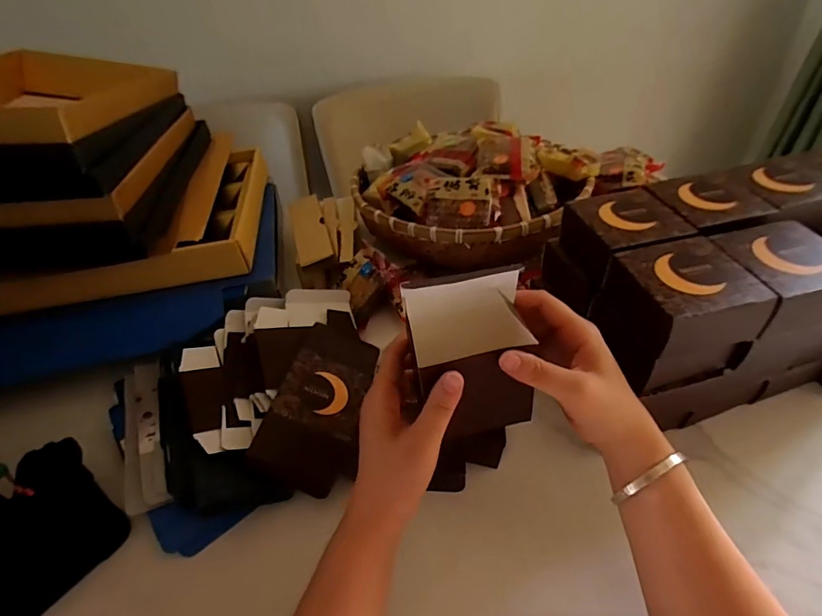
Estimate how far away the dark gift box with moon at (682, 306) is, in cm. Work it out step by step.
Edges: (631, 384), (776, 294)
Physical size ≈ 14.7 cm
Size in the image = √((776 - 631)² + (384 - 294)²) = 171 px
Focal length ≈ 460 px
Depth = focal length × physical size / size in the image = 460 × 14.7 / 171 = 39.5 cm
